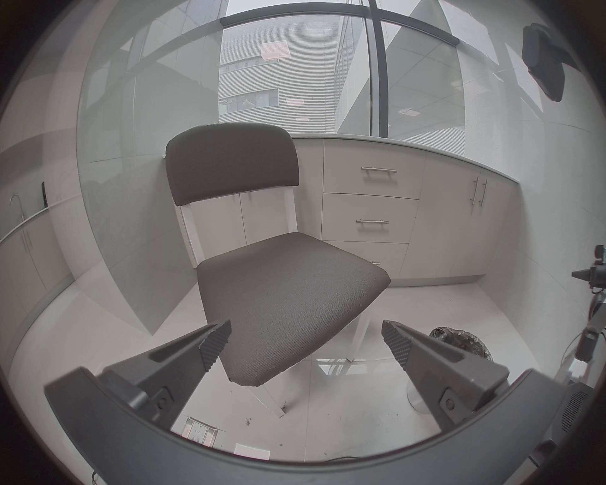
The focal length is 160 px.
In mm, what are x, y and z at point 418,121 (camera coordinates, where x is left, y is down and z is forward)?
(-818, -869, 836)

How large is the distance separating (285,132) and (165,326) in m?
1.040

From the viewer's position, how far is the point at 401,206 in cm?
66.7

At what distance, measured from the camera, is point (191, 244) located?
1.333ft

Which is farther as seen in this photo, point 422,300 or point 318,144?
point 422,300

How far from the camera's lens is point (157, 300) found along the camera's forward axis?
63.1cm

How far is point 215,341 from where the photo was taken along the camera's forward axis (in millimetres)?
75

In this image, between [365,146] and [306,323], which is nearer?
[306,323]

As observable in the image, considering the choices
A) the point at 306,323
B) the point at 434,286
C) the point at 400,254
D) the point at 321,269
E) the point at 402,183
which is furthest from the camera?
the point at 434,286

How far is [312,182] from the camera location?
2.170ft

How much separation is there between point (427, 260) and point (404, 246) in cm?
19.8

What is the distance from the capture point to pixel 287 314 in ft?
0.831

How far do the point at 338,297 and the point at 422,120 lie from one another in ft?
4.497

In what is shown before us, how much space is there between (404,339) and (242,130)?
529mm

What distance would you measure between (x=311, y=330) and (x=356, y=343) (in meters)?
0.379

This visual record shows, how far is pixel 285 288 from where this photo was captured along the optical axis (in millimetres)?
310

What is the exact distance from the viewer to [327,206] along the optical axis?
2.297ft

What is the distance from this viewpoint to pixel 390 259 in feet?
2.602

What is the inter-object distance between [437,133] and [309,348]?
1525mm

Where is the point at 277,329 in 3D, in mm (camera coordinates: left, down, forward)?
(38, 127, 226)

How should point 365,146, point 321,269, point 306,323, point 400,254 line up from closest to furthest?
point 306,323
point 321,269
point 365,146
point 400,254

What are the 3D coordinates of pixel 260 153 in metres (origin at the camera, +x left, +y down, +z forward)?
(0.123, -0.264, 0.434)

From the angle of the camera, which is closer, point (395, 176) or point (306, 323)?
point (306, 323)
